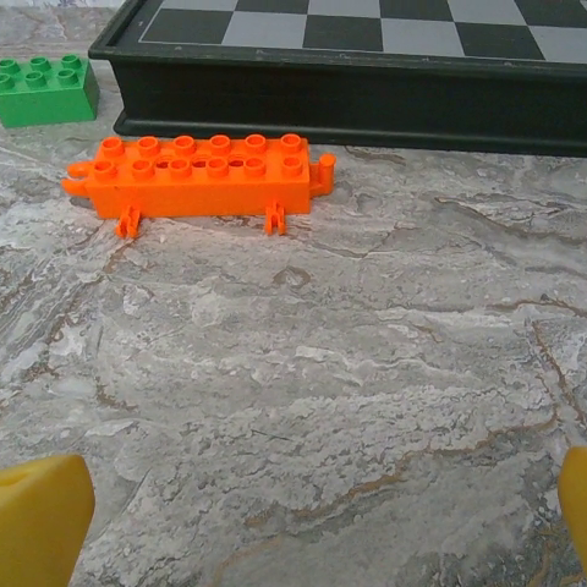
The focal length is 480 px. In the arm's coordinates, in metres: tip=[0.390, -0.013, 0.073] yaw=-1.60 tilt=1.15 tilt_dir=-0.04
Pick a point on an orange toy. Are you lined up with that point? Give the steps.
Orange toy: pixel (219, 176)
Where the gripper would land, going straight down: (321, 545)
Error right in the picture ≈ -0.043 m
Error up in the picture ≈ 0.139 m
Picture right, in the arm's axes = (cos(yaw), sin(yaw)) = (cos(-1.60), sin(-1.60)) = (-0.029, -1.000)
Picture up, in the arm's axes = (-sin(yaw), cos(yaw)) = (1.000, -0.029)
Move = error right * picture right + error up * picture up = -0.043 * (-0.029, -1.000) + 0.139 * (1.000, -0.029) = (0.140, 0.039) m
Goal = tip + move = (0.390, -0.013) + (0.140, 0.039) = (0.530, 0.026) m
Length of the move = sqrt(0.140^2 + 0.039^2) = 0.145 m
Lined up (within 0.02 m)? 0.145 >= 0.02, so no
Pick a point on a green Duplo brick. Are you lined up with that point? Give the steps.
Green Duplo brick: pixel (32, 92)
Where the gripper would land, going straight down: (321, 545)
Error right in the picture ≈ -0.149 m
Error up in the picture ≈ 0.207 m
Picture right, in the arm's axes = (cos(yaw), sin(yaw)) = (cos(-1.60), sin(-1.60)) = (-0.029, -1.000)
Picture up, in the arm's axes = (-sin(yaw), cos(yaw)) = (1.000, -0.029)
Move = error right * picture right + error up * picture up = -0.149 * (-0.029, -1.000) + 0.207 * (1.000, -0.029) = (0.211, 0.143) m
Goal = tip + move = (0.390, -0.013) + (0.211, 0.143) = (0.601, 0.130) m
Length of the move = sqrt(0.211^2 + 0.143^2) = 0.255 m
Lined up (within 0.02 m)? 0.255 >= 0.02, so no
